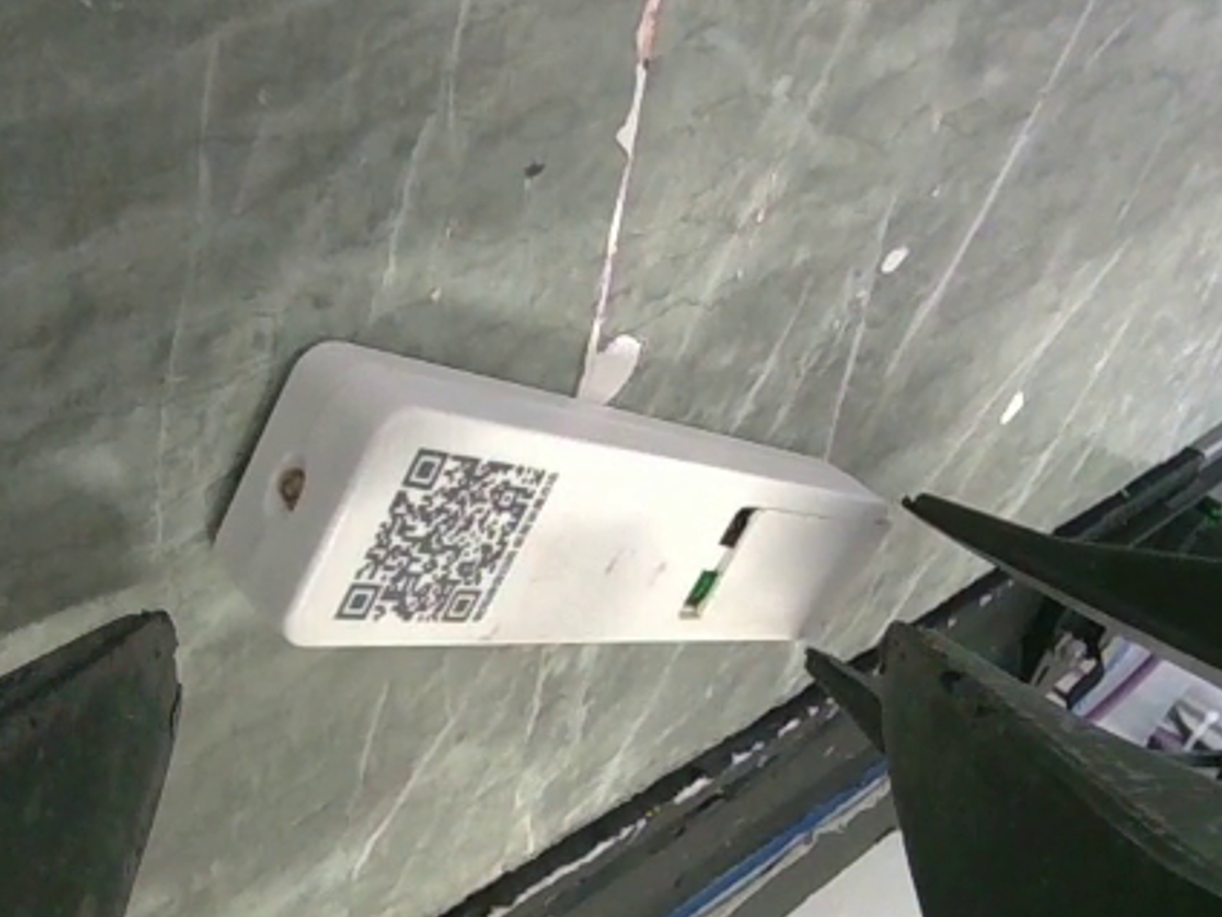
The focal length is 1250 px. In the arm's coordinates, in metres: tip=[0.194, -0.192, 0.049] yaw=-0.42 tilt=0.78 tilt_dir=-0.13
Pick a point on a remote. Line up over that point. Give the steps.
Remote: pixel (551, 537)
Spot straight below the gripper: (413, 558)
Error right in the image ≈ 0.023 m
Error up in the image ≈ -0.010 m
Image right, in the arm's axes = (cos(yaw), sin(yaw)) = (cos(-0.42), sin(-0.42)) = (0.913, -0.408)
Image up, in the arm's axes = (-sin(yaw), cos(yaw)) = (0.408, 0.913)
Move = error right × image right + error up × image up = 0.023 × (0.913, -0.408) + (-0.010) × (0.408, 0.913) = (0.017, -0.019) m
Target = tip + move = (0.194, -0.192) + (0.017, -0.019) = (0.211, -0.211) m
Length of the move = √(0.017² + (-0.019)²) = 0.025 m
Lined up already (within 0.02 m)? 0.025 ≥ 0.02, so no
